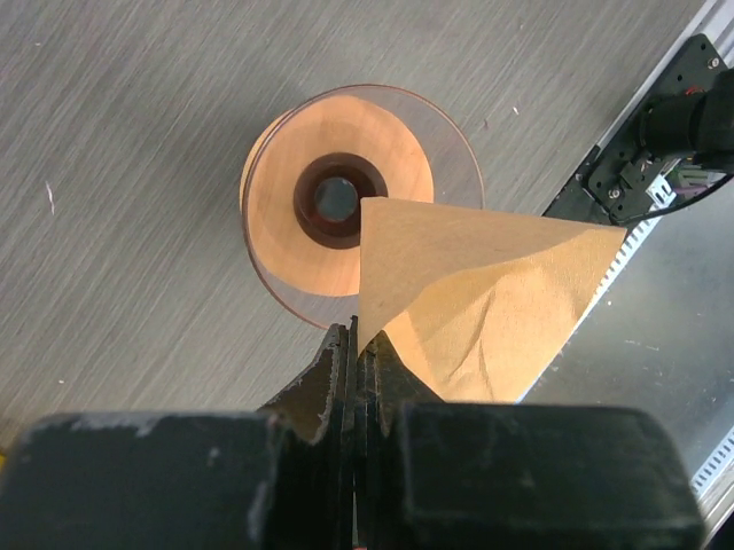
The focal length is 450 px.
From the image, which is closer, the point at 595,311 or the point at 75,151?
the point at 75,151

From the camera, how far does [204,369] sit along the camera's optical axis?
42.2cm

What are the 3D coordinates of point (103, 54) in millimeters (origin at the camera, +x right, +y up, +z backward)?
(-203, 172, -343)

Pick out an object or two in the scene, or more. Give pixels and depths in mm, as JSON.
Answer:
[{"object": "thin tan-brown paper coffee filter", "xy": [482, 298], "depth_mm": 162}]

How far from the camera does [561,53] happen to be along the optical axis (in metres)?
0.440

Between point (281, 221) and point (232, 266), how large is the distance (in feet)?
0.520

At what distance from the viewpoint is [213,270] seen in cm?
40.3

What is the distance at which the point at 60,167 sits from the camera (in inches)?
13.90

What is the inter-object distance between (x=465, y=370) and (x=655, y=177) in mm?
451

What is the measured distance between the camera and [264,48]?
0.371 m

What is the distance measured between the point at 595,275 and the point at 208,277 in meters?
0.329

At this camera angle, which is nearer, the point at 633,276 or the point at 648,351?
the point at 633,276

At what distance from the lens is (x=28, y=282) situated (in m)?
0.366

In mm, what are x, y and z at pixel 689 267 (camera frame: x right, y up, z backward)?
(396, 12, -548)

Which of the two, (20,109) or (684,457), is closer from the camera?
(20,109)

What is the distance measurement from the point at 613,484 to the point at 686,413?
732 mm

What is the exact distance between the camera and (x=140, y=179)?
0.370 m

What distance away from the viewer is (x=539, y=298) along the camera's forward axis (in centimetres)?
16.6
